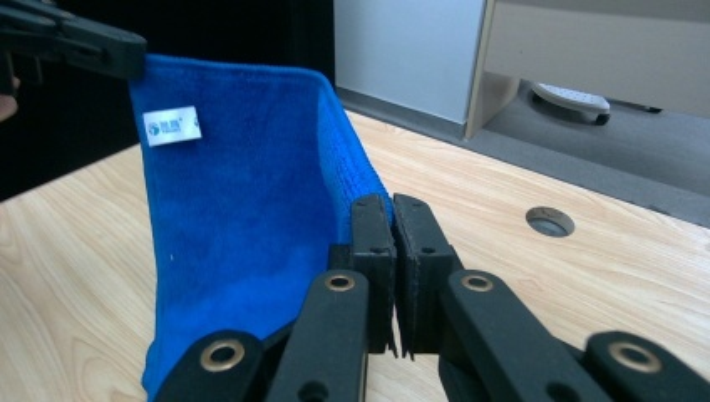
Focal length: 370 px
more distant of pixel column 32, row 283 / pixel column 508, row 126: pixel column 508, row 126
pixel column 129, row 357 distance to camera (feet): 1
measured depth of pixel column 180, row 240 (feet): 1
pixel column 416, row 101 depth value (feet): 6
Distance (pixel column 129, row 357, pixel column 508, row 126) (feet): 6
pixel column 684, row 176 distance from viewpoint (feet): 5
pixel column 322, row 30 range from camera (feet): 5
